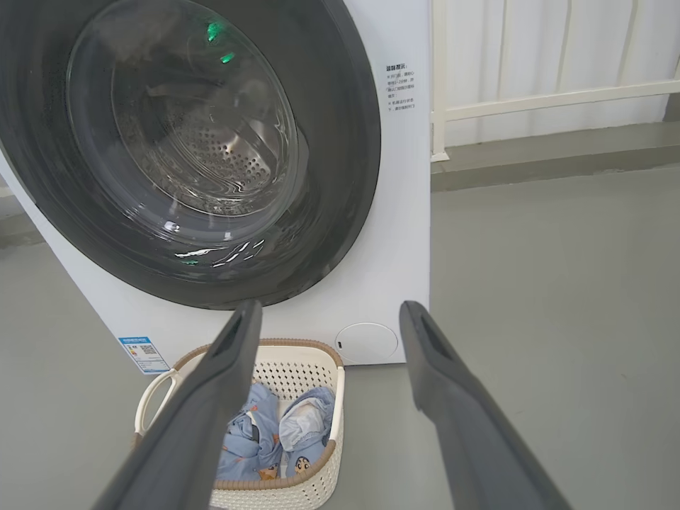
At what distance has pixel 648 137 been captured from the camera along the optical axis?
119.9 cm

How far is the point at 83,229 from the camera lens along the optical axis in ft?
1.533

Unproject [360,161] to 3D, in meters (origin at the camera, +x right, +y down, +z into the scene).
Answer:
(0.021, -0.098, 0.374)

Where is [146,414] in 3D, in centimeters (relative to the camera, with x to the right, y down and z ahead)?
(-27.5, 22.7, 47.9)

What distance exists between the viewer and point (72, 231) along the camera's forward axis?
465mm

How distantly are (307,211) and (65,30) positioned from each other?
0.329m

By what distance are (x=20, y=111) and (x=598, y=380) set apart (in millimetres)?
900

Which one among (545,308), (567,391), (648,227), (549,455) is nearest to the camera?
(549,455)

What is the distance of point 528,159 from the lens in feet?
3.960

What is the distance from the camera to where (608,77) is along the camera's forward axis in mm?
1156

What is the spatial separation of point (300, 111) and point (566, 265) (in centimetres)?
73.7

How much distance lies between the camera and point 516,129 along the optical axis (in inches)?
53.44

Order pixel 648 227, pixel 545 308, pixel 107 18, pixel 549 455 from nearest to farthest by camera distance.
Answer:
pixel 107 18
pixel 549 455
pixel 545 308
pixel 648 227

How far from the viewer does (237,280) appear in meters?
0.491

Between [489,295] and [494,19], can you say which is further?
[494,19]

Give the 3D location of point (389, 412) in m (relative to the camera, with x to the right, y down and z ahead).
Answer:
(0.079, 0.258, 0.580)

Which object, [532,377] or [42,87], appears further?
[532,377]

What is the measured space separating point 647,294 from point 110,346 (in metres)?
1.176

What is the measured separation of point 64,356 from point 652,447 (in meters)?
1.144

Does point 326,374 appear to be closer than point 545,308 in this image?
Yes

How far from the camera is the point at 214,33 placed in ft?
1.174

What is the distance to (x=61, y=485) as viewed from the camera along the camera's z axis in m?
0.538

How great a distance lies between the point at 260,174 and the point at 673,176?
4.259ft
